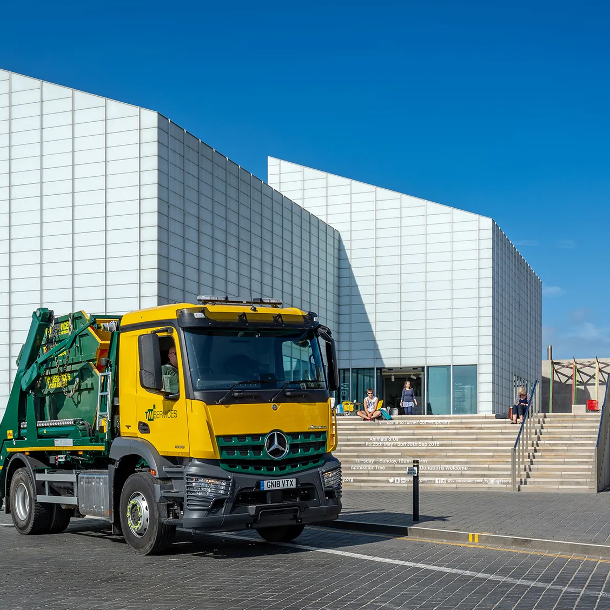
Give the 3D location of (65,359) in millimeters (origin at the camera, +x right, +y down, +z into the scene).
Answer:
(-3625, 830, 13166)

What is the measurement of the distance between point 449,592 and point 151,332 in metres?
4.87

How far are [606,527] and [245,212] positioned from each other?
28.2 meters

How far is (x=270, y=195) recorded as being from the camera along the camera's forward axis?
41900mm

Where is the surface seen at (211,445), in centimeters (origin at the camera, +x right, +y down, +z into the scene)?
(-110, 165, 1020)

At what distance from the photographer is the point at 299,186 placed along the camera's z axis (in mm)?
52308

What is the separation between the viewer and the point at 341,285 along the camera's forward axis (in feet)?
168

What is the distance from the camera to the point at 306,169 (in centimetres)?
5200

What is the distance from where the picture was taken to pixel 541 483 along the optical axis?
20325mm

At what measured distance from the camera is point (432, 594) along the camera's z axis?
8.27 metres

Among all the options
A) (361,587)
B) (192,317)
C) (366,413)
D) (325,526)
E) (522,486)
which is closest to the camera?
(361,587)

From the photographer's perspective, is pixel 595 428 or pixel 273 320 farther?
pixel 595 428

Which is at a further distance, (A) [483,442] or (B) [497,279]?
(B) [497,279]

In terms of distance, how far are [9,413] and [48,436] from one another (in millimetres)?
1656

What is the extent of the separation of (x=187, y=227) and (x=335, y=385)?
22.8 metres

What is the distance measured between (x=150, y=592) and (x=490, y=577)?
3.52 m

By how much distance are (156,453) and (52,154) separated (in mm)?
25131

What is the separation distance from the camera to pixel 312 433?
36.7ft

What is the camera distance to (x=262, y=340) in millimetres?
11132

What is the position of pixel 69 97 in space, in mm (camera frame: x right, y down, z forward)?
(-8968, -7898, 33166)

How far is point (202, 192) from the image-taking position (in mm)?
35115

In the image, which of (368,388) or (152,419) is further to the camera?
(368,388)

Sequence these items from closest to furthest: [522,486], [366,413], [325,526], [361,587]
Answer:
[361,587]
[325,526]
[522,486]
[366,413]
